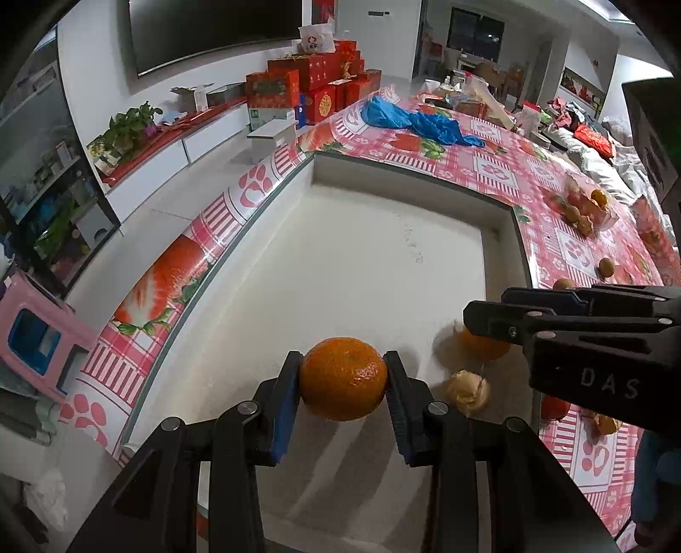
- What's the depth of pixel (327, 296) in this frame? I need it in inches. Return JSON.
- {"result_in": 7.2}
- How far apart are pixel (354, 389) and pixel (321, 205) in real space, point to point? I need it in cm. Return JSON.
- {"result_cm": 19.0}
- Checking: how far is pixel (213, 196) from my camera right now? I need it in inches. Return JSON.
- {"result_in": 44.7}
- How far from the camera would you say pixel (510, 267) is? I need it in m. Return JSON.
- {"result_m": 0.193}
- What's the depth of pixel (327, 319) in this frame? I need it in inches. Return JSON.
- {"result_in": 6.8}
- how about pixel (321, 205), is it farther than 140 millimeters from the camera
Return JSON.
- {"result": true}
